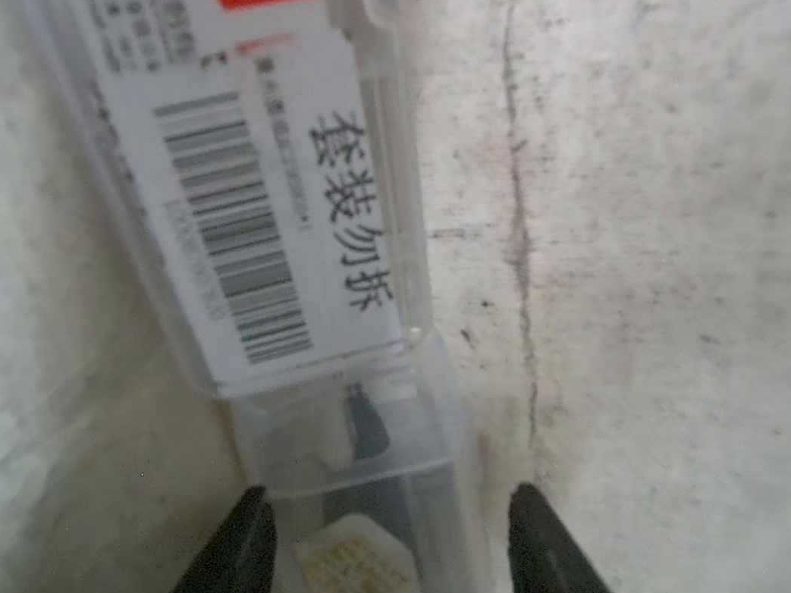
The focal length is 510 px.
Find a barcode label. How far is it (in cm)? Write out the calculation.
Location: (206, 130)
Endpoints: (202, 239), (273, 215)
Size in pixels = sqrt((273 - 202)^2 + (239 - 215)^2) = 75 px
Actual size ≈ 1.0 cm
Distance from the camera = focal length * actual size / size in pixels = 510 * 1.0 / 75 = 6.8 cm
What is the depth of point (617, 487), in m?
0.12
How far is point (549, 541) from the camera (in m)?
0.08
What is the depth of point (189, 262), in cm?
7.0
